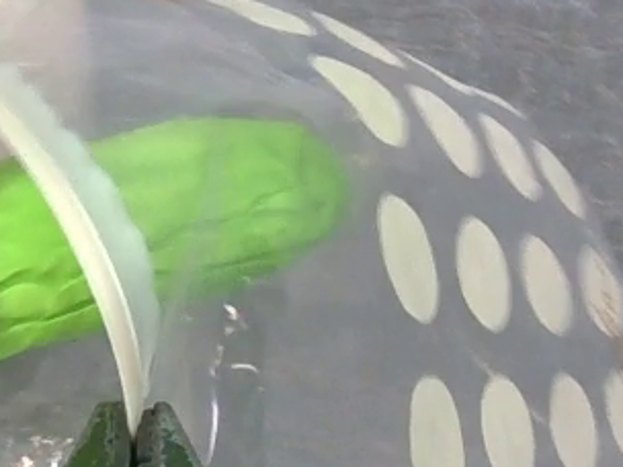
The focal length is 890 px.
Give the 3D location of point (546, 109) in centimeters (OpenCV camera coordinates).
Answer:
(9.9, -5.3, 42.0)

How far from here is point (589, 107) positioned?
1.383 ft

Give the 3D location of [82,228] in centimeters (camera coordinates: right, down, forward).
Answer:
(-3.7, -0.1, 14.0)

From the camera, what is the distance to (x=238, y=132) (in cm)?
19.7

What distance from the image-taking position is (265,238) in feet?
0.62

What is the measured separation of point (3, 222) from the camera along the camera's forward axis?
161mm

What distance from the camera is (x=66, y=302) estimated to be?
0.542ft

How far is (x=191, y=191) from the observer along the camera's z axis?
17.7cm

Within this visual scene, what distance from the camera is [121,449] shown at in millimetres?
114

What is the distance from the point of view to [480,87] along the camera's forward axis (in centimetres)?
42.3

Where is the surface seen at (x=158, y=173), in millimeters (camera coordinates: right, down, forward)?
(-30, -12, 174)

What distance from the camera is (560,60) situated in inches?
17.04
